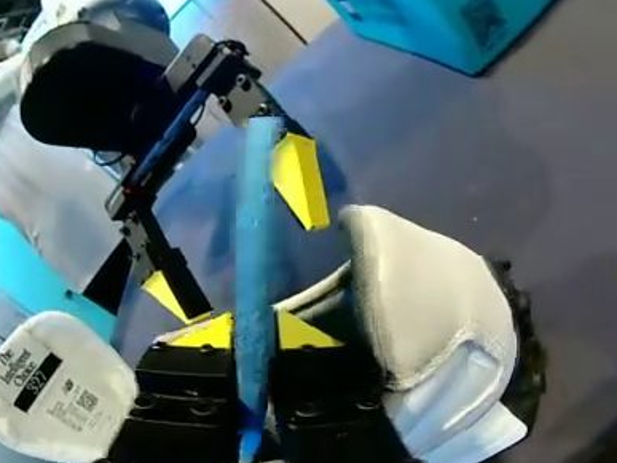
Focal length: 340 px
Q1. Is pixel (370, 138) farther from the camera than pixel (136, 162), or is it the other way around? Format: JSON
A1. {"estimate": "pixel (370, 138)"}

Q2. Does pixel (372, 237) lie beyond 200 mm of the camera? Format: JSON
A2. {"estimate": false}

Q3. Report the depth value at pixel (209, 433). Answer in millimeters. Format: JSON
A3. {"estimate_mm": 61}

Q4. From this vantage point, how far off is pixel (501, 13) in millimeters? Format: JSON
A4. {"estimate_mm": 219}

Q5. How far away does pixel (152, 71) sit from the point where this was shot in millimeters? Format: JSON
A5. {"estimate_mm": 162}

Q6. Compute the depth of pixel (212, 393) in camera coordinates. Answer in millimeters. Format: JSON
A6. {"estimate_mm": 74}

Q7. How far off is pixel (501, 13) from pixel (136, 162) in millimeters? Format: JSON
A7. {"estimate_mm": 326}

